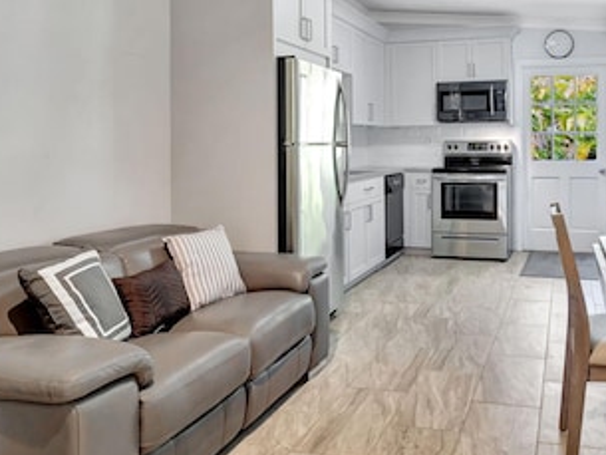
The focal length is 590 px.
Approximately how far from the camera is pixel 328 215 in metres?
3.93

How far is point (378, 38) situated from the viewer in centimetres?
625

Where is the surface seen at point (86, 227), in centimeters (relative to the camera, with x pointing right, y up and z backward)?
(-101, 2, -316)

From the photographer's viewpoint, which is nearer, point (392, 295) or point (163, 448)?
point (163, 448)

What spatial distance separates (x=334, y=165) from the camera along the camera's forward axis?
13.1ft

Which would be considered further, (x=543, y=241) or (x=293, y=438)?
(x=543, y=241)

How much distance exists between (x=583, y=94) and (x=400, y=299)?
334cm

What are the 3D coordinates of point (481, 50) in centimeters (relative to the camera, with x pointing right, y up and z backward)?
(195, 193, -608)

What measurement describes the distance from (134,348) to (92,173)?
1391mm

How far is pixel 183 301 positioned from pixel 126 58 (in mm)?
1368

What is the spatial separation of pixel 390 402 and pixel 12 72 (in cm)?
220

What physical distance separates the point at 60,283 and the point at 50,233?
713 mm

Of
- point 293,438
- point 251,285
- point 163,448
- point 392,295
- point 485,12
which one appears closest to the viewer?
point 163,448

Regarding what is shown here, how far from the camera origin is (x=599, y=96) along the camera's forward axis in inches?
234

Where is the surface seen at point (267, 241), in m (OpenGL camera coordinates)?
(-0.18, -0.07, -3.54)

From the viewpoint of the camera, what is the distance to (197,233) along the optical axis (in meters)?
3.17

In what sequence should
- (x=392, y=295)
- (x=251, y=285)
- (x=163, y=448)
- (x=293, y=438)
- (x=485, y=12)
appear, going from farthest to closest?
(x=485, y=12), (x=392, y=295), (x=251, y=285), (x=293, y=438), (x=163, y=448)

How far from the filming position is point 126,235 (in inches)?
124

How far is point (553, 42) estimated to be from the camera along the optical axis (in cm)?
601

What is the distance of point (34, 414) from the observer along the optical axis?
6.04 feet

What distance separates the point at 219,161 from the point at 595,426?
2.38m

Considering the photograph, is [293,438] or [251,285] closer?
[293,438]

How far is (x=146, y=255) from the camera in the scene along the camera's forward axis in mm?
2987
